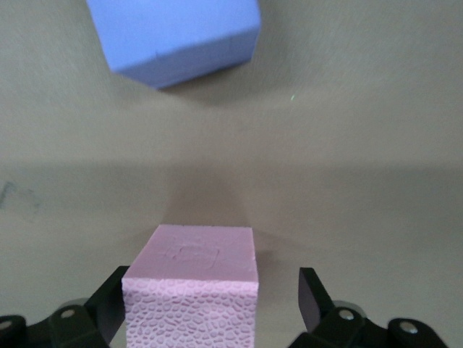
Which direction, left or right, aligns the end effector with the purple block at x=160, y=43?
left
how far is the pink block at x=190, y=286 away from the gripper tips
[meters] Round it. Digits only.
0.05
